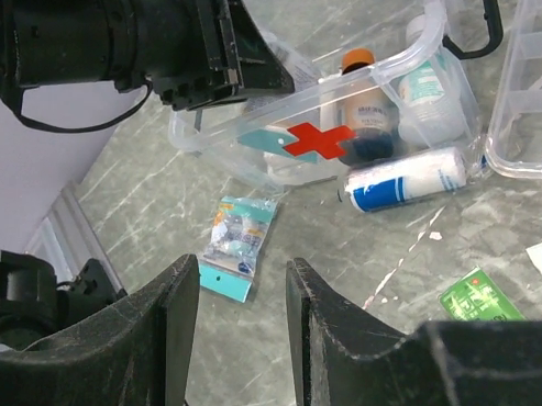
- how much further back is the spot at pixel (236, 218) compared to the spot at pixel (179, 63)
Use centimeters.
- My estimate is 14.4 centimeters.
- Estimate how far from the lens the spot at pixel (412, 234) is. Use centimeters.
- Roughly 32.7 centimeters.
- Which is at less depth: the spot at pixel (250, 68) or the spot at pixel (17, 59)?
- The spot at pixel (17, 59) is closest.
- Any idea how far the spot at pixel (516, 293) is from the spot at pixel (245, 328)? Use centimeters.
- ~21.9 centimeters
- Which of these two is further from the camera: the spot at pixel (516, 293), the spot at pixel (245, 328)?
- That would be the spot at pixel (245, 328).
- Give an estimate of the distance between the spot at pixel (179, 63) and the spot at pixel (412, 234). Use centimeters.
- Straight line: 20.7 centimeters.
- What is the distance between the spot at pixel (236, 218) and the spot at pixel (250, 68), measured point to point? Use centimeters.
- approx 16.7 centimeters
